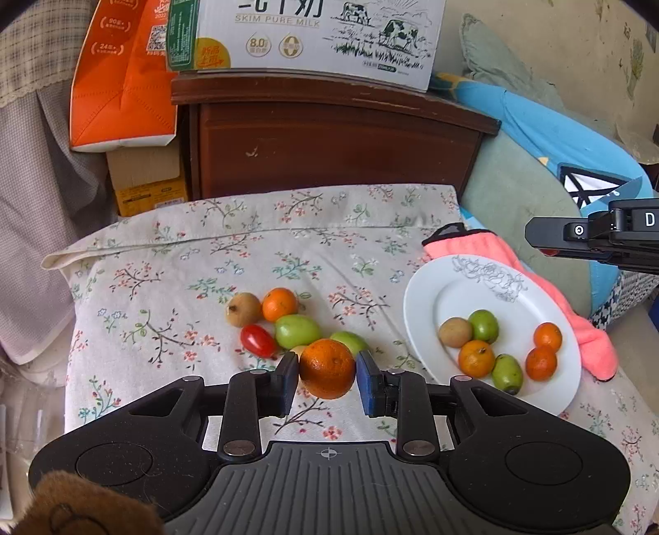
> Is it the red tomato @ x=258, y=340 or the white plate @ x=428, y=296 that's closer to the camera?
red tomato
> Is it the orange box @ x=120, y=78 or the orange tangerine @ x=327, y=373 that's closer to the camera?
orange tangerine
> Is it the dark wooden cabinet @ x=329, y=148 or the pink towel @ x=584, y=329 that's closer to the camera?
pink towel
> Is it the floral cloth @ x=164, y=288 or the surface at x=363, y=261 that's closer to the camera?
floral cloth @ x=164, y=288
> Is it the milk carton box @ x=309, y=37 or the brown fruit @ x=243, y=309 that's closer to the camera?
brown fruit
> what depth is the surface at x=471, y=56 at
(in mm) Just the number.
552
